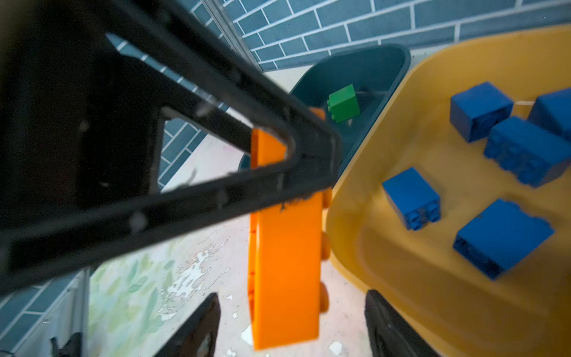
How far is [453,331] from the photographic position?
5.72 inches

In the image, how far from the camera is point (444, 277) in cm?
16.6

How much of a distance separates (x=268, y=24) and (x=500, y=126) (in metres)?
0.55

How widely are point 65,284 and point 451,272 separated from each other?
2.613ft

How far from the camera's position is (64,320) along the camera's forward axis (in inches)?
17.21

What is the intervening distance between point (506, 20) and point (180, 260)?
59.8 cm

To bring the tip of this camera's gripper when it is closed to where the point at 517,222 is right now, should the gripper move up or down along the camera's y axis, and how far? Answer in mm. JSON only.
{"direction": "up", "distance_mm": 28}

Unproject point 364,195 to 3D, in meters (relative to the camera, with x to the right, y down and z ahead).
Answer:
(0.079, 0.009, 0.214)

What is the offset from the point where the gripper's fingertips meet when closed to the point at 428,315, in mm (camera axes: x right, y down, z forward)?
(109, 44, 63)

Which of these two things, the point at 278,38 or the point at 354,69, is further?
the point at 278,38

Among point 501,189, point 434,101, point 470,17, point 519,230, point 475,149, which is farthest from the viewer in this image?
point 470,17

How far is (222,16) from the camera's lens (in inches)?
22.86

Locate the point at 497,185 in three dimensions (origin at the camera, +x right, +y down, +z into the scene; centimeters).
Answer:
(18.4, -0.1, 17.8)

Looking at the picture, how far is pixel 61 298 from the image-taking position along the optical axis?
501mm

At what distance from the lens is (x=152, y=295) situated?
34.7 centimetres

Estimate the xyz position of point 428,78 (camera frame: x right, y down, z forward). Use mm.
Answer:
(150, -110, 219)

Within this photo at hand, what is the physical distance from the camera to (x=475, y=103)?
19.3 cm

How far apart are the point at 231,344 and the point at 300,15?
57.6 centimetres

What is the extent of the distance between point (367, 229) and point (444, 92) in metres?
0.17

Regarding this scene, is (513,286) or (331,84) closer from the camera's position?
(513,286)

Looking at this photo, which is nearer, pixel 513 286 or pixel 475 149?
pixel 513 286

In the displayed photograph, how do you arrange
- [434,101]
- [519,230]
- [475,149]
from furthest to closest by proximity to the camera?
[434,101]
[475,149]
[519,230]

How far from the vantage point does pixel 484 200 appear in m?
0.18

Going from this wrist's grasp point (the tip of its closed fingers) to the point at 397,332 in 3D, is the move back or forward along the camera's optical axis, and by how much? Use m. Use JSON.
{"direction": "back", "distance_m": 0.026}

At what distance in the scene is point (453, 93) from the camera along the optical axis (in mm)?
225

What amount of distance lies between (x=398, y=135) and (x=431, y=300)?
0.503 ft

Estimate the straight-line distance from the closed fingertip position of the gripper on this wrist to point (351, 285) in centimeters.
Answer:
12.8
